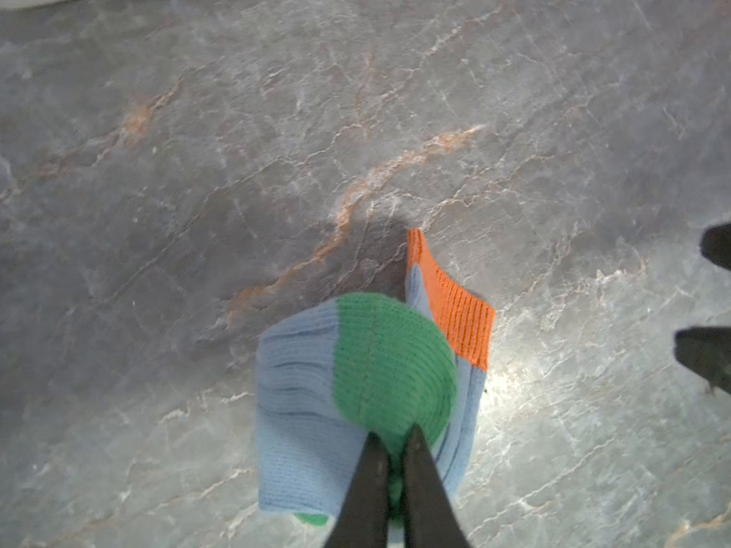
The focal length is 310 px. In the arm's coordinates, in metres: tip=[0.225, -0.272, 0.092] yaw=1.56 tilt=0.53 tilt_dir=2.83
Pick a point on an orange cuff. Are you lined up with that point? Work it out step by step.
Orange cuff: pixel (464, 314)
Where the gripper would land: (364, 372)
Error right in the image ≈ 0.057 m
Error up in the image ≈ 0.030 m
Image right, in the arm's axes = (cos(yaw), sin(yaw)) = (cos(1.56), sin(1.56)) = (0.011, 1.000)
Image up, in the arm's axes = (-sin(yaw), cos(yaw)) = (-1.000, 0.011)
Move = error right × image right + error up × image up = 0.057 × (0.011, 1.000) + 0.030 × (-1.000, 0.011) = (-0.029, 0.057) m
New position = tip + move = (0.225, -0.272) + (-0.029, 0.057) = (0.196, -0.215) m
Length of the move = √((-0.029)² + 0.057²) = 0.064 m
Lined up (within 0.02 m)? 0.064 ≥ 0.02, so no
